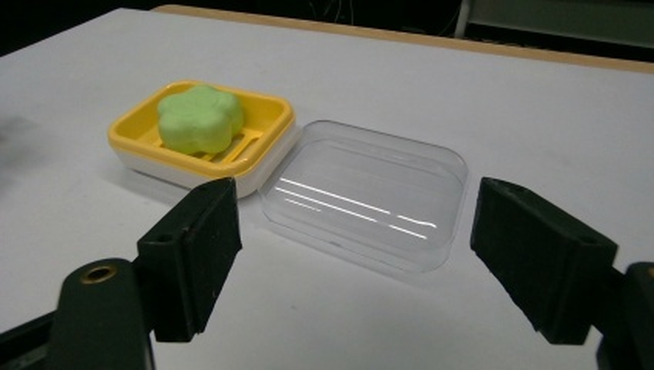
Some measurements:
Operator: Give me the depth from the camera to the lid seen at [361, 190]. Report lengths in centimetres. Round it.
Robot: Estimated at 24 centimetres.
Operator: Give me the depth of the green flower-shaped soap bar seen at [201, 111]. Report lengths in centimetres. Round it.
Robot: Estimated at 25 centimetres.
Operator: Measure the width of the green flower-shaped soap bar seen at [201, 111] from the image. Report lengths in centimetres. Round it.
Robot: It measures about 6 centimetres.
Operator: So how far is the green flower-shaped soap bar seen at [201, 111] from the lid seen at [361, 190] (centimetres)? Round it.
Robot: Around 13 centimetres.
